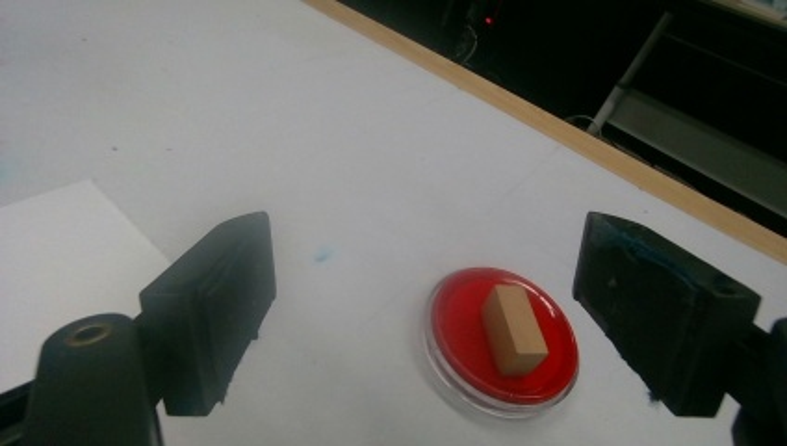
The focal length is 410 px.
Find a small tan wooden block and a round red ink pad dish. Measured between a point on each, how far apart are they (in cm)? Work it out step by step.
Small tan wooden block: pixel (515, 337), depth ≈ 17.1 cm
Round red ink pad dish: pixel (513, 396), depth ≈ 17.7 cm
Difference in the image plane ≈ 2.8 cm
Depth difference = 17.7 - 17.1 = 0.6 cm
Total distance = √(difference in the image plane² + depth difference²) = √(2.8² + 0.6²) = 2.9 cm
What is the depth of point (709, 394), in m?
0.066
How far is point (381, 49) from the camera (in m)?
0.459
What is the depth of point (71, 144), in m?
0.251
